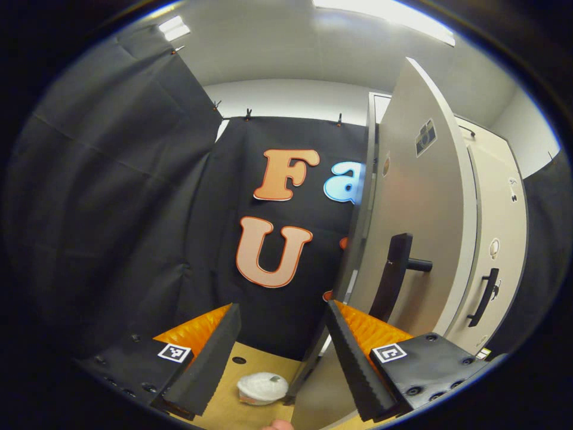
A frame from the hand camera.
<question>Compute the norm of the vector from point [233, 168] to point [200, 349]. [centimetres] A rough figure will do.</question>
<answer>Approx. 104 centimetres</answer>
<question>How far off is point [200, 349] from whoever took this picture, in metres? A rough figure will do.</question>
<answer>Approx. 0.06 metres</answer>
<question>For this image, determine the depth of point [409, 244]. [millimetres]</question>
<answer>Approx. 135 millimetres</answer>
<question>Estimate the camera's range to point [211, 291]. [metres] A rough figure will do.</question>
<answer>Approx. 0.86 metres</answer>
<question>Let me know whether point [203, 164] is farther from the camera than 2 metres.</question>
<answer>No</answer>
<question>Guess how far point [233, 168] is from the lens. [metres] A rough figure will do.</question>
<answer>Approx. 1.00 metres</answer>
